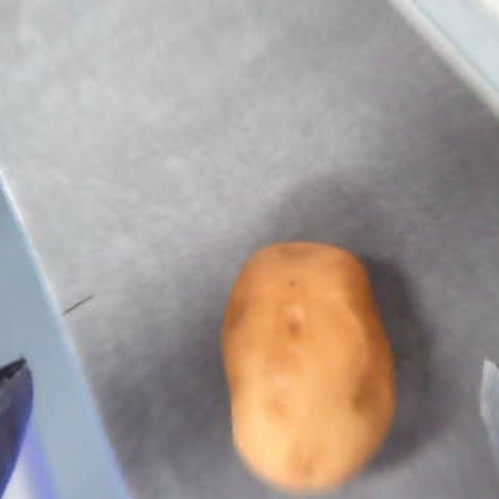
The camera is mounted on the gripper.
The true width of the potato is 2.3 inches.
The estimated depth of the potato from the camera is 8.6 inches.
The estimate for the length of the potato is 3.4 inches.
